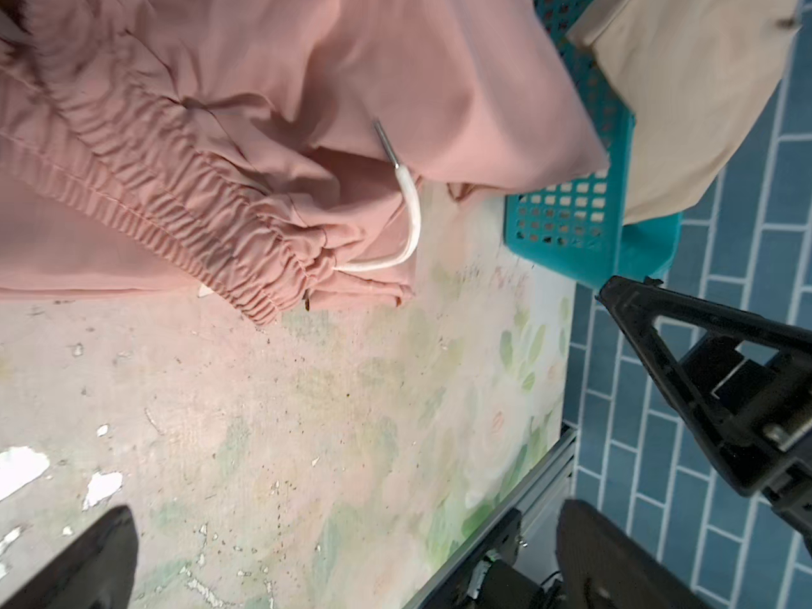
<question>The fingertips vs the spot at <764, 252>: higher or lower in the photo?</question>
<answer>lower</answer>
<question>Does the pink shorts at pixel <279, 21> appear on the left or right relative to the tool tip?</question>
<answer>left</answer>
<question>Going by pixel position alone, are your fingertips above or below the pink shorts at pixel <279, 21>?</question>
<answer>below</answer>
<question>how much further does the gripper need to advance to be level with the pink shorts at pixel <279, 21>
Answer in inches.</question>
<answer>5.6</answer>
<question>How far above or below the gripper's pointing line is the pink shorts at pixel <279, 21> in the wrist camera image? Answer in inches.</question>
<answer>up 3.7</answer>
